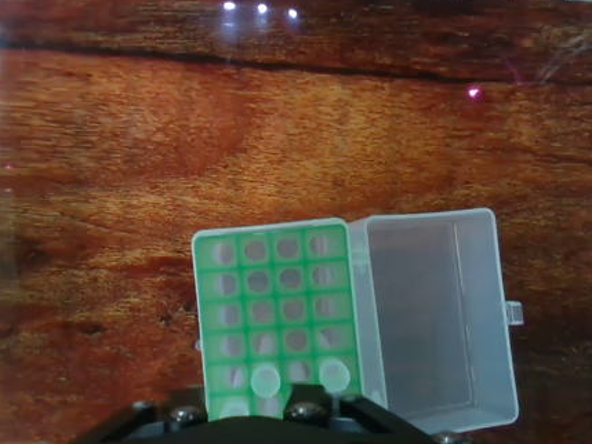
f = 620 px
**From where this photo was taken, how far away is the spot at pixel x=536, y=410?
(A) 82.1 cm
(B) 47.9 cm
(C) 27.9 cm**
(B) 47.9 cm

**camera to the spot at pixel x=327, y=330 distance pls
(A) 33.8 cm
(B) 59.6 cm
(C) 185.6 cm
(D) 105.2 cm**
(A) 33.8 cm

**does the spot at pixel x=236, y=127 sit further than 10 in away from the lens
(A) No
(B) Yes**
(B) Yes

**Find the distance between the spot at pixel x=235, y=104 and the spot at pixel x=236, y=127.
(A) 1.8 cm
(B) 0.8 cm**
(A) 1.8 cm

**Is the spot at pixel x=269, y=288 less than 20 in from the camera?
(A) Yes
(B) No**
(A) Yes

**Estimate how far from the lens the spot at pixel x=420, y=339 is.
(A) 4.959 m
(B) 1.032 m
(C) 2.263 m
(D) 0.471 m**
(D) 0.471 m

